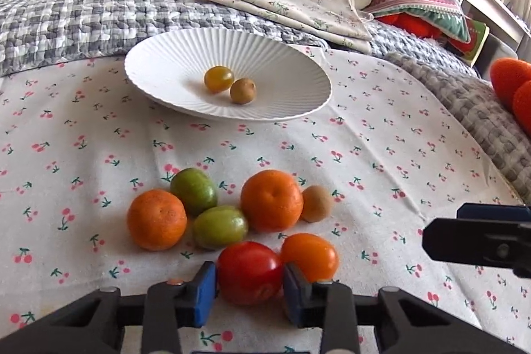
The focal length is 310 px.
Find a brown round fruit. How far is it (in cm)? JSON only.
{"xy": [244, 89], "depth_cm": 29.1}
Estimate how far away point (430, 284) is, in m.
0.20
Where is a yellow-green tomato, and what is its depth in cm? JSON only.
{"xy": [221, 226], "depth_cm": 18.3}
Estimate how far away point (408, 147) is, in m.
0.32
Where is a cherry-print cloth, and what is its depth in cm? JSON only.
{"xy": [39, 161], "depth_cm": 21.4}
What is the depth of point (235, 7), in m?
0.41
